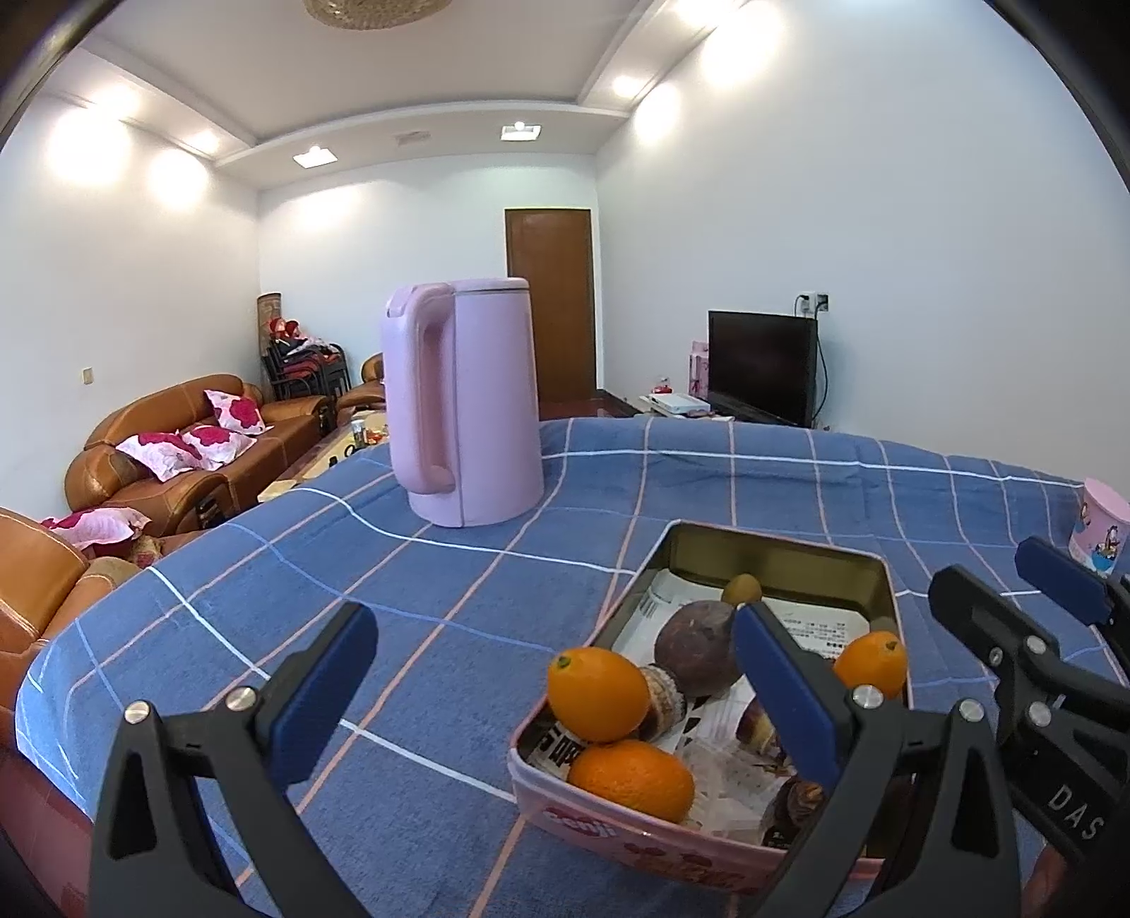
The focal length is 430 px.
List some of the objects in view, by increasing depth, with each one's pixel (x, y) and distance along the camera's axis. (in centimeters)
orange fruit: [637, 775], 11.7 cm
orange fruit: [877, 659], 12.8 cm
orange fruit: [598, 695], 13.3 cm
dark purple round fruit: [694, 645], 17.9 cm
small green fruit: [744, 588], 23.6 cm
pink rectangular tin box: [814, 580], 23.9 cm
pink electric kettle: [462, 412], 34.6 cm
black television: [762, 368], 167.1 cm
pink and white pillow: [217, 447], 180.5 cm
pink and white pillow: [236, 414], 224.8 cm
brown leather sofa: [371, 393], 315.3 cm
black chair: [336, 375], 359.5 cm
brown wooden door: [549, 248], 392.8 cm

